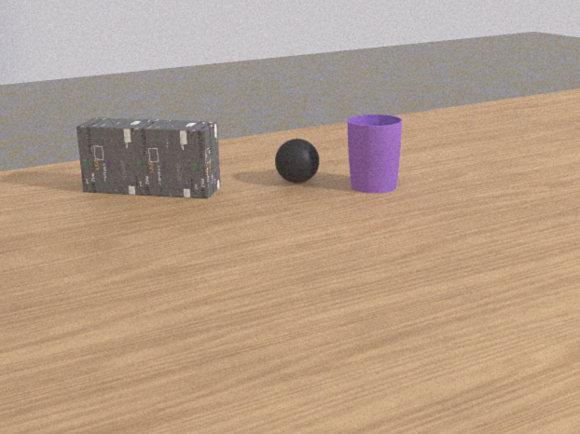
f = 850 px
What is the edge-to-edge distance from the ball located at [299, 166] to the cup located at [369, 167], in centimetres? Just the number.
3.0
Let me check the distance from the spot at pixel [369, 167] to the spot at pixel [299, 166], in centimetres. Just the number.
6.7
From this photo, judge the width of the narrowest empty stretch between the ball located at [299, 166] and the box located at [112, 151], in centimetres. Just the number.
5.3
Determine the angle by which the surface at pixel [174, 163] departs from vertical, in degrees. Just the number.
0
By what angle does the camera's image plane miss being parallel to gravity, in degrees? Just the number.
19
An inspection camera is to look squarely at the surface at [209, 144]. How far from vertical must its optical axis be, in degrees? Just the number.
90
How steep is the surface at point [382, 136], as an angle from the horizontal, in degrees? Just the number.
89
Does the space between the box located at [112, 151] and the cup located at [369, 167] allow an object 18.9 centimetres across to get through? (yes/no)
No
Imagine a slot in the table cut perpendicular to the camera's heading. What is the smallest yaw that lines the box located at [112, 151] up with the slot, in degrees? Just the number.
14
